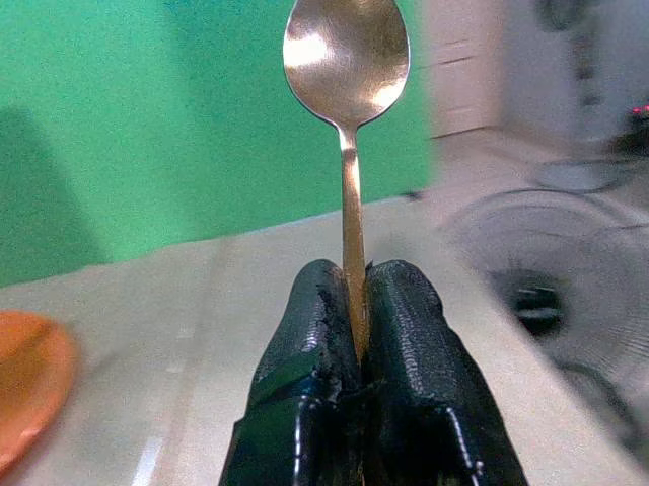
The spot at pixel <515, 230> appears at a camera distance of 0.778 m.
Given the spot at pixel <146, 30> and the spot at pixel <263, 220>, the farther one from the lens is the spot at pixel <263, 220>.
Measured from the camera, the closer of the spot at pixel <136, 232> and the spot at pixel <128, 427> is the spot at pixel <128, 427>.
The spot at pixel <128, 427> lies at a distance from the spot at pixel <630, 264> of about 0.810 m.
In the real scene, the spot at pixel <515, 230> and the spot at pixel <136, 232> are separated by 0.656 m, point to point.
